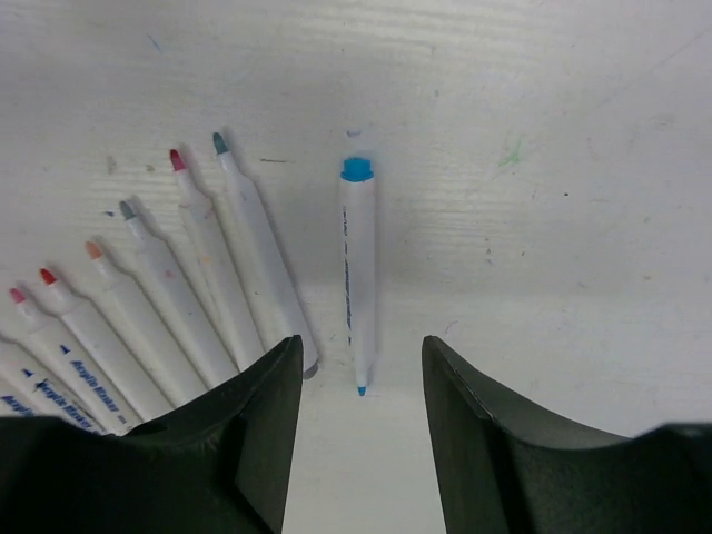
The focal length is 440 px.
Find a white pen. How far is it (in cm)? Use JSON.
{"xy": [243, 197], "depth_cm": 17.3}
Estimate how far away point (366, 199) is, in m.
0.175
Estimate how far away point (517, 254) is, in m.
0.188
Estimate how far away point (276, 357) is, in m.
0.122
